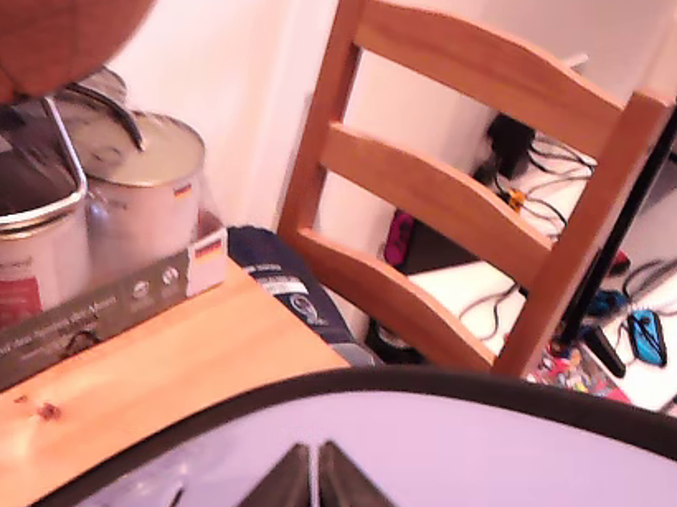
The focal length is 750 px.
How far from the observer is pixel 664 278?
4.049 feet

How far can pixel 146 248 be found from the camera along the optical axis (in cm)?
52.9

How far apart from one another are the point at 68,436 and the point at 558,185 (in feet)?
3.866

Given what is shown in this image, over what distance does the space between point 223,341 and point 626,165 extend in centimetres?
34.3

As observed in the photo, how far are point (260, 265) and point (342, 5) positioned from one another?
0.879 feet

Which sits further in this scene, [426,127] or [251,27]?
[426,127]

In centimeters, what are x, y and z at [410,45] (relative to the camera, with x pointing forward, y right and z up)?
(73.1, 6.7, 19.8)

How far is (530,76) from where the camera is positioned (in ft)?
2.174

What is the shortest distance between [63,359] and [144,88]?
11.93 inches

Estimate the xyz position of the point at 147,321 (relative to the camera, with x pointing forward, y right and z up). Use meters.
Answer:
(0.567, -0.147, -0.052)

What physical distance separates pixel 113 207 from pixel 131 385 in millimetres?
127

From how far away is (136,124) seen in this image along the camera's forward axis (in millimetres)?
549

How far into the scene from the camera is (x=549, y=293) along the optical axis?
67.9cm

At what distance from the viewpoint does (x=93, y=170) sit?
50.0cm

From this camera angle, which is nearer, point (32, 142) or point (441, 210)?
point (32, 142)

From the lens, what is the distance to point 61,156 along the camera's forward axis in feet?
1.658

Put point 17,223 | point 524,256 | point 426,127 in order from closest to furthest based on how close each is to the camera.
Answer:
point 17,223, point 524,256, point 426,127

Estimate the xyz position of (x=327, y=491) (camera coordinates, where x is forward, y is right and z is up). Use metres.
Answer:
(0.108, -0.002, -0.035)

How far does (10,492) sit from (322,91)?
0.506 meters

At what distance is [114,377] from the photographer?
518 mm

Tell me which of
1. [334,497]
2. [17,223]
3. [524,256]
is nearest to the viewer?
[334,497]

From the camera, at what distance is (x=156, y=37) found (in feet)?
2.271
